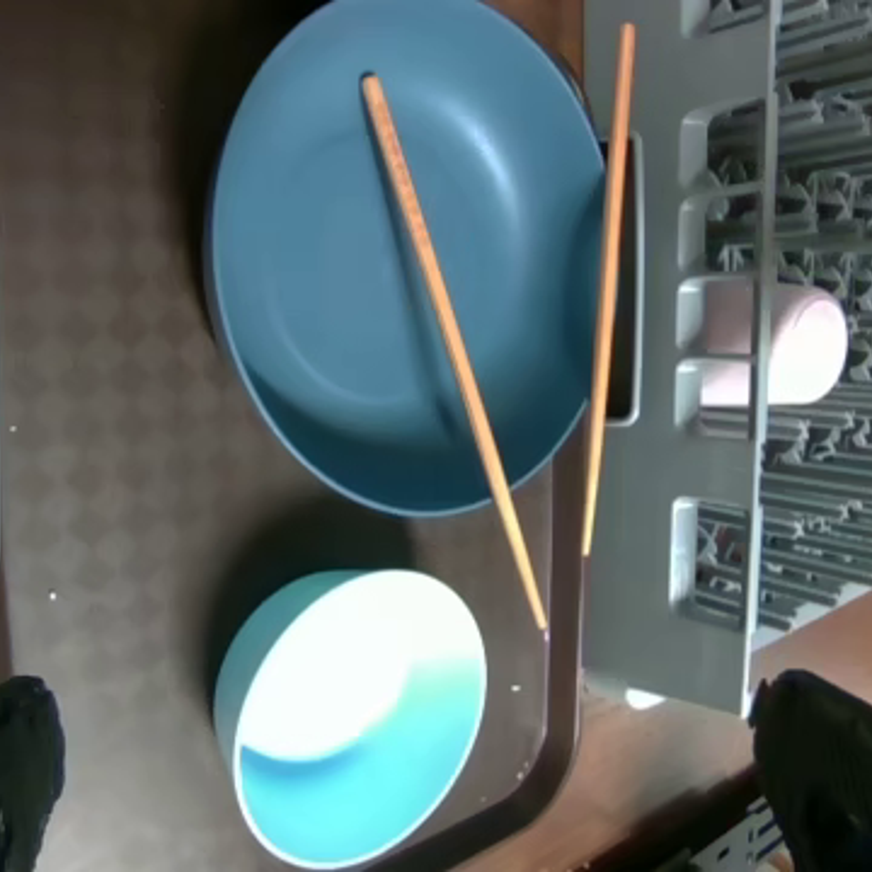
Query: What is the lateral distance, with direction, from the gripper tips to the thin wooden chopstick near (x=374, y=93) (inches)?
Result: 0.5 in left
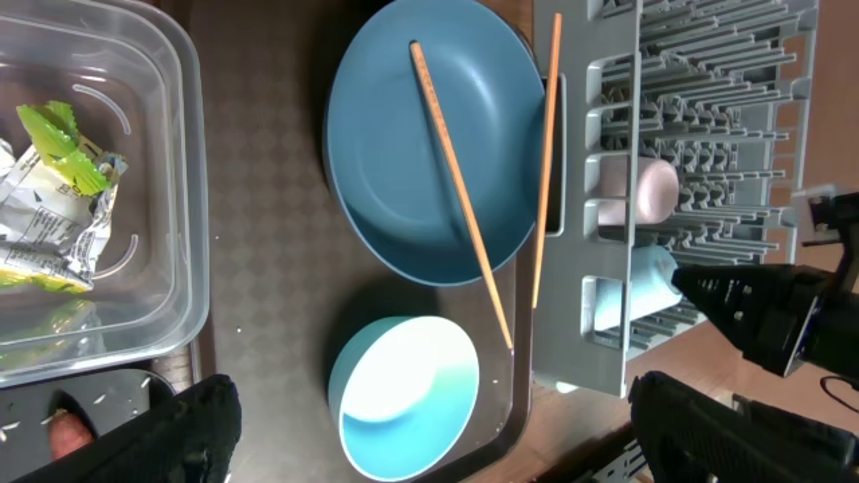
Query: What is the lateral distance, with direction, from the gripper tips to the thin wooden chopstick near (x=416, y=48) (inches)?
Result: 0.5 in left
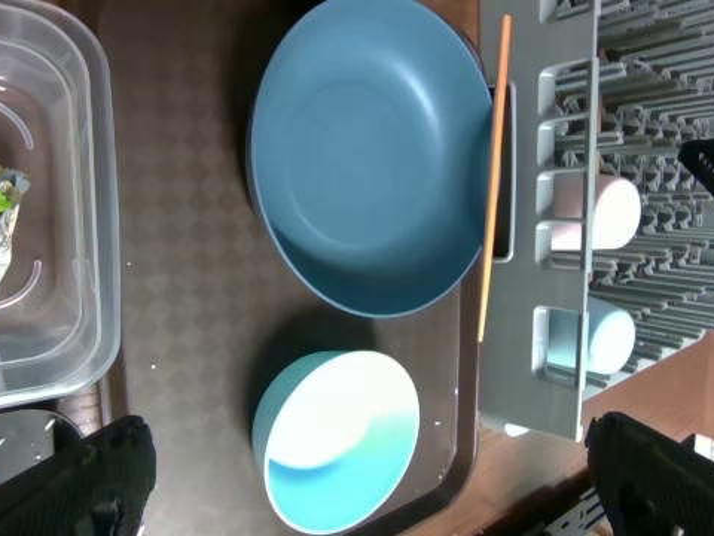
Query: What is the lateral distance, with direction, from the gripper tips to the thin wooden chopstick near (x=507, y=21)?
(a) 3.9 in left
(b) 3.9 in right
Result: b
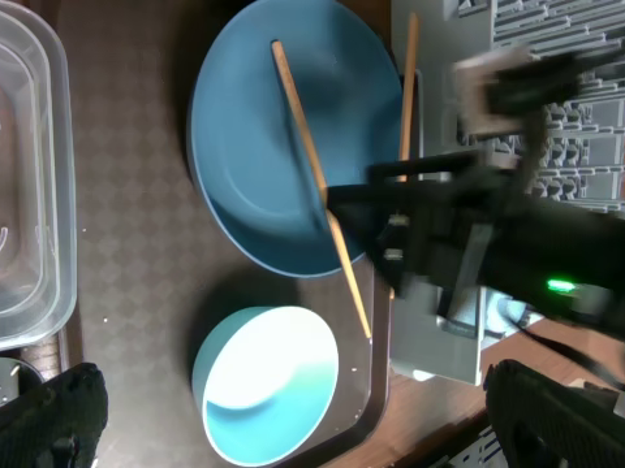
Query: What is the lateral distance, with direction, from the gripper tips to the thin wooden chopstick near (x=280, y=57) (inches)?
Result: 0.4 in left
